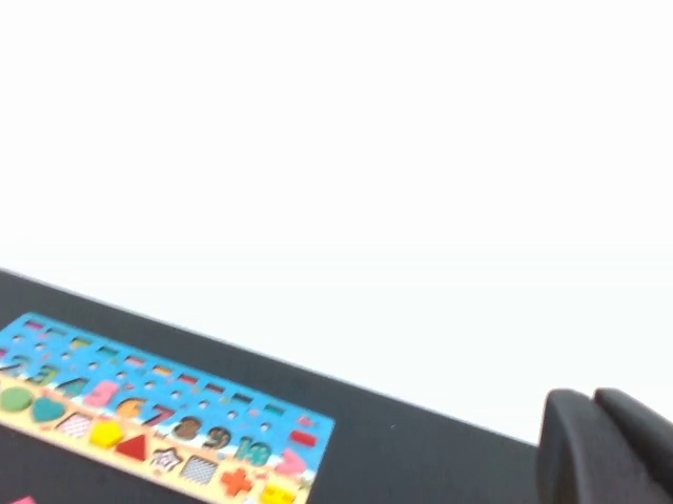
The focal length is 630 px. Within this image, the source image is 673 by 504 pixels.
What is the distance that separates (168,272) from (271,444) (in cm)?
28.9

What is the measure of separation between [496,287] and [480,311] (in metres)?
0.040

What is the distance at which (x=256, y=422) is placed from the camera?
0.787 metres

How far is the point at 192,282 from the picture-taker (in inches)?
35.15

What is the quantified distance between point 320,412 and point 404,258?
229mm

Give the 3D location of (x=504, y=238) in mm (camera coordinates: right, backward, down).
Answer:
(212, -766, -25)

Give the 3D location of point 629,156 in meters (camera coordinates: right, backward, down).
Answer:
(0.327, -0.696, -0.112)

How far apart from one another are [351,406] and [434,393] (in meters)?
0.119

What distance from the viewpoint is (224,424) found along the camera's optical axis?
2.530ft

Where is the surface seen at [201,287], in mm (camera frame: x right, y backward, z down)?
(-178, -892, 39)

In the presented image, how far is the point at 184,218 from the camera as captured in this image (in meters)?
0.854

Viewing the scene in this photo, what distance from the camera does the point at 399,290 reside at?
82.5 centimetres

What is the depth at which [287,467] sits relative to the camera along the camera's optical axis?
0.739 metres

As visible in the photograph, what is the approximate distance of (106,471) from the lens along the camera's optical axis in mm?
675

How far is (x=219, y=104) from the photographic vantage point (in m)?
0.773

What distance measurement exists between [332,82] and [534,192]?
0.265 metres

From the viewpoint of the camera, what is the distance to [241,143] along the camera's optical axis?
0.789m

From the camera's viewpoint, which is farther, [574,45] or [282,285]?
[282,285]

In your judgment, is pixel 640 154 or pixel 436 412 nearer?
pixel 640 154

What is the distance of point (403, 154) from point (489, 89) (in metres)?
0.119
